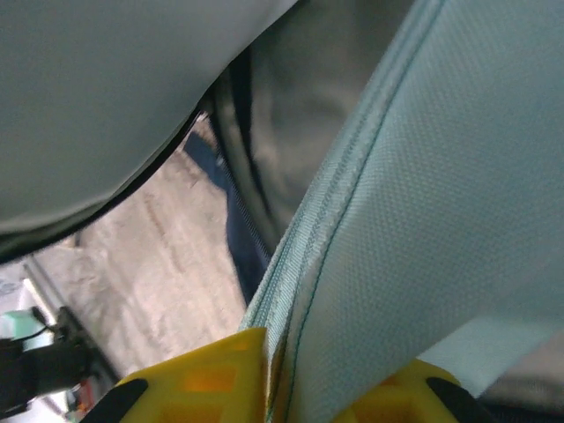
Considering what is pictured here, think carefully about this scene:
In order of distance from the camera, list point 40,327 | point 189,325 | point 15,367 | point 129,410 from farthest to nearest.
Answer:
point 40,327 > point 15,367 > point 189,325 > point 129,410

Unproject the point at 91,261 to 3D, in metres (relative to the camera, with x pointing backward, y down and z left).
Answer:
(-0.492, 0.071, 0.277)

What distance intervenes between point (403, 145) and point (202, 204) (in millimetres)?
301

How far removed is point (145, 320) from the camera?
1.298 ft

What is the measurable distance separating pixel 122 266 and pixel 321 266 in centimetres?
43.1

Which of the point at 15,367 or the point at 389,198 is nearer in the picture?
the point at 389,198

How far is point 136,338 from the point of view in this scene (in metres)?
0.406

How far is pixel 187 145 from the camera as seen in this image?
361 mm

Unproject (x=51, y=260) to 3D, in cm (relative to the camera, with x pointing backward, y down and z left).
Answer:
(-58.8, 8.4, 40.0)

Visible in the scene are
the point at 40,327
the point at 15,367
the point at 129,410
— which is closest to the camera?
the point at 129,410

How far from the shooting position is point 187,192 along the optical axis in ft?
1.186

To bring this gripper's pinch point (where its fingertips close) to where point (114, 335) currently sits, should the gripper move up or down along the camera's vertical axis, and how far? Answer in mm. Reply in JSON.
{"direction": "down", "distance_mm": 123}

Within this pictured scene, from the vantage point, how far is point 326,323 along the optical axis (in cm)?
6.2

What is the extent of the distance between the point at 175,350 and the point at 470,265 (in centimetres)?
35.8

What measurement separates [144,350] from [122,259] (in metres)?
0.116

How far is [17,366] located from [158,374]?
0.468 metres

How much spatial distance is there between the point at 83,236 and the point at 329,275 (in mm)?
543

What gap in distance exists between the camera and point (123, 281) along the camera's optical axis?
1.413 feet

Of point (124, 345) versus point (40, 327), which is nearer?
point (124, 345)

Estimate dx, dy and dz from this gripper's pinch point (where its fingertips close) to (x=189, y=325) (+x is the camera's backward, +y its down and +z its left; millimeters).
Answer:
(-253, 79, 96)

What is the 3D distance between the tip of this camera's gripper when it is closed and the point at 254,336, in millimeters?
15

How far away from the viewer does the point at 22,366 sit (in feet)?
1.347

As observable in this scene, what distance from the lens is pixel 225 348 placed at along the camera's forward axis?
0.076m

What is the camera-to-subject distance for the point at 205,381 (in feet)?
0.235

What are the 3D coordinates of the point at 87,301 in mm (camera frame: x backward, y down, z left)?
(-492, 130, 282)

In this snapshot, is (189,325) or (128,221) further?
(128,221)

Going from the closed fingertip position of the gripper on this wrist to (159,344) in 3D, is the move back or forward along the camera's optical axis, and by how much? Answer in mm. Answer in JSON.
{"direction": "forward", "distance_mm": 283}
